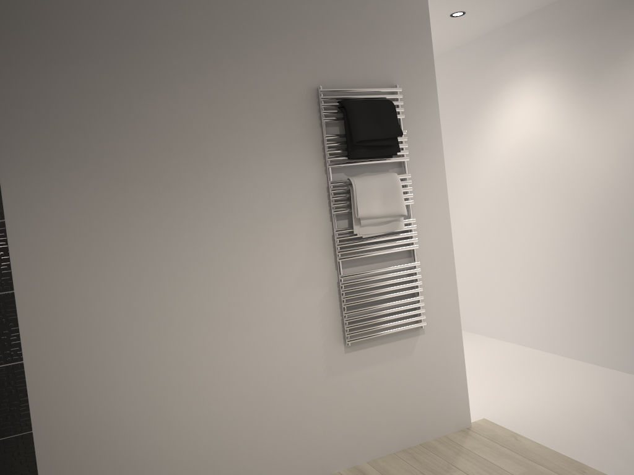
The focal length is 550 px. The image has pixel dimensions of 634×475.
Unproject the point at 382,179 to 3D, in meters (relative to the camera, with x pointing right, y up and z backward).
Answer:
(0.33, 0.20, -2.76)

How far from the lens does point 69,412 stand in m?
2.22

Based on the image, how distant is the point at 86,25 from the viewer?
89.3 inches

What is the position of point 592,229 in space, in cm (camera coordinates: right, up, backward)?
(186, -7, -372)

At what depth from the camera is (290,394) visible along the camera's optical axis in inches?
103

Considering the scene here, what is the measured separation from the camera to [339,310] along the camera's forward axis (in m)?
2.73

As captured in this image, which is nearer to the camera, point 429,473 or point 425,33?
point 429,473

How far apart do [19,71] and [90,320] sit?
104cm

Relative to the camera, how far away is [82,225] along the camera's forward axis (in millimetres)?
2253

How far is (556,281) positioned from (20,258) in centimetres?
350

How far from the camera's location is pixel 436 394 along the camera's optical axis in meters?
2.97

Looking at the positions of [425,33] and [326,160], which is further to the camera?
[425,33]

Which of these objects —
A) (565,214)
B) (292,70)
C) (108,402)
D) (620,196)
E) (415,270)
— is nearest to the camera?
(108,402)

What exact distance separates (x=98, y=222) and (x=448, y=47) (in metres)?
3.52

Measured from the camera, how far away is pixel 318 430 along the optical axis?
8.78 ft

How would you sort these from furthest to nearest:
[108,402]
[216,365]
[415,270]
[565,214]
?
[565,214] → [415,270] → [216,365] → [108,402]

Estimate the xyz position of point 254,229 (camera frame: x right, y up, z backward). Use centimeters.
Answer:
(-29, -5, -256)

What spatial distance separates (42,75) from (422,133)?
1.83 metres

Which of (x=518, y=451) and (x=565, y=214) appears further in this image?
(x=565, y=214)

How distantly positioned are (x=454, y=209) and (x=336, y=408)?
2767 millimetres

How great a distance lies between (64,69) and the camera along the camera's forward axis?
223 centimetres

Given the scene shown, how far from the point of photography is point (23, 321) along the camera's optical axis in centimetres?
216

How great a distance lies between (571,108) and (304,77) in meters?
2.10
